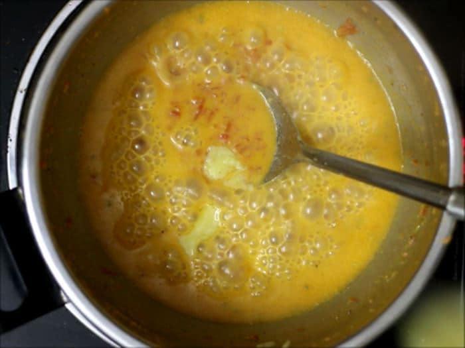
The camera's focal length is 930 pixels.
For this image, determine the depth of the melting butter piece at (201, 229). Use centimeters. Roughly is fine. Answer in JSON. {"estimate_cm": 58}
Please tell me the depth of the ladle handle at (391, 181) as seen from the camera. Use centimeters. Roughly is fine. Answer in JSON. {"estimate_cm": 51}
Is pixel (255, 259) at less than 30 centimetres from the camera? Answer in JSON. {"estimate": false}
does the camera sit more than 40 centimetres from pixel (331, 261)
Answer in JSON. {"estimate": true}
Distance of the ladle handle at (391, 181) relative to pixel (331, 261)? Use centimeters. Roughly is fine. Answer in JSON. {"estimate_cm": 10}
i need the depth for pixel (450, 148)
Use centimeters. Roughly is fine. Answer in JSON. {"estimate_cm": 54}
For this image, determine the depth of pixel (208, 264). Use centimeters. Roughly is fine. Answer in JSON. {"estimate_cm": 59}
